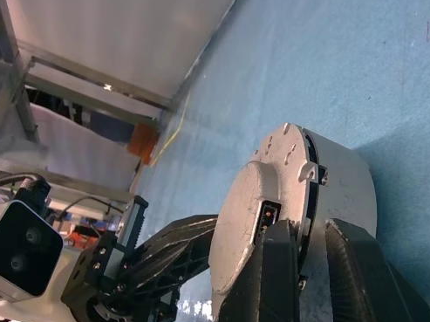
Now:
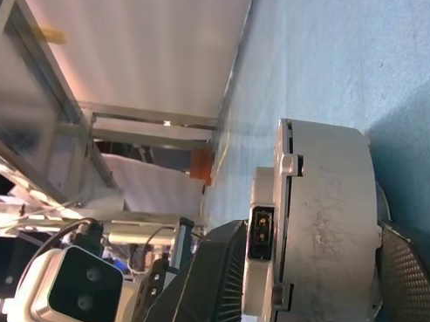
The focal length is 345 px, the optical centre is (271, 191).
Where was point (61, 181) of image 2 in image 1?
out of view
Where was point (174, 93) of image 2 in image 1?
[130, 62]
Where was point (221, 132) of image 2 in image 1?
[172, 114]
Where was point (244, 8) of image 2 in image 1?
[227, 1]
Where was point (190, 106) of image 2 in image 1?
[145, 79]
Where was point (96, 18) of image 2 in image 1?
out of view
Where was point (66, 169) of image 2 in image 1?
out of view
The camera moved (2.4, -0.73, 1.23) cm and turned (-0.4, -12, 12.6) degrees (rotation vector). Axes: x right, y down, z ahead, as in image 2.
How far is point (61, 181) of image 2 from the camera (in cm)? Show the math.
Match in image 1: out of view, so can't triangulate
Depth by eye ≈ 88.7 cm
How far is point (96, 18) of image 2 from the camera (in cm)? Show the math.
Match in image 1: out of view, so can't triangulate
Depth by eye ≈ 65.7 cm
